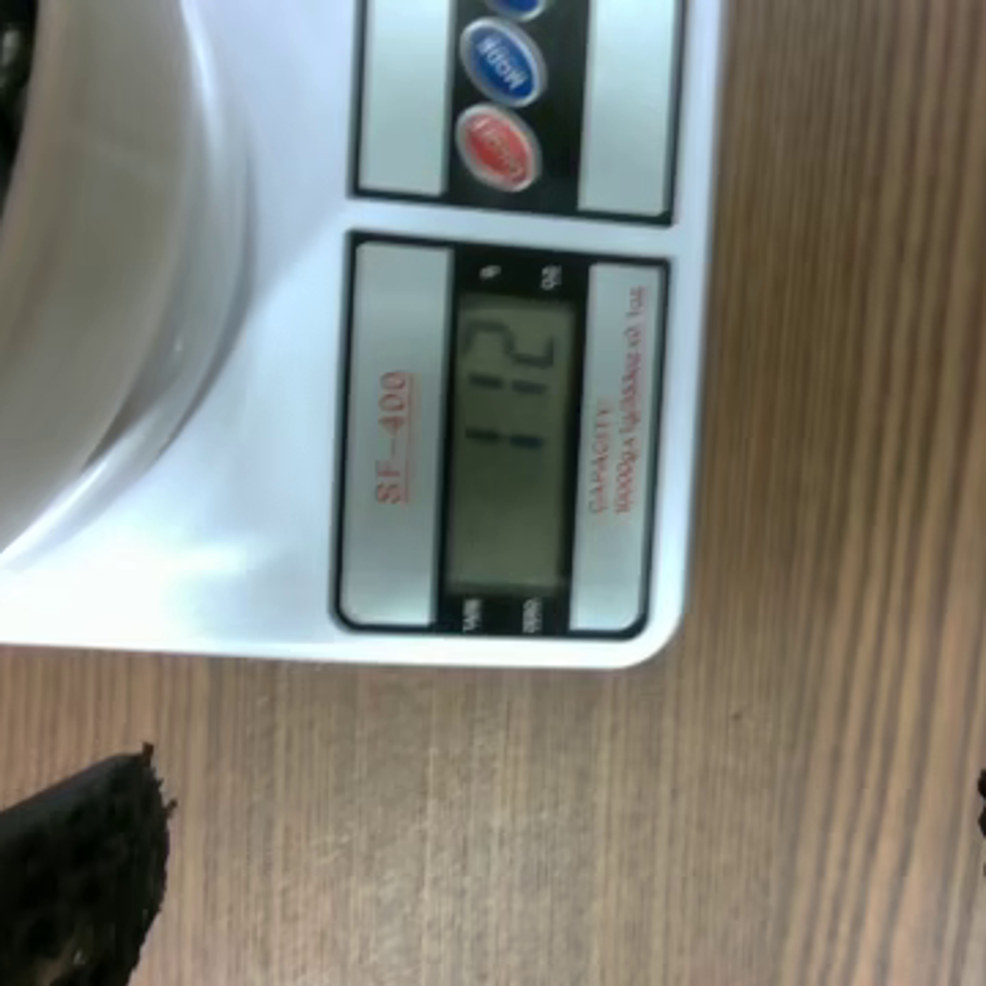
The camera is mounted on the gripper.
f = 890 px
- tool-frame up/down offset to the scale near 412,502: up 4 millimeters
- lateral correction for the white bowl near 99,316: left 49 millimeters
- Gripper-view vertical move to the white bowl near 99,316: up
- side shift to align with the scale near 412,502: left 32 millimeters
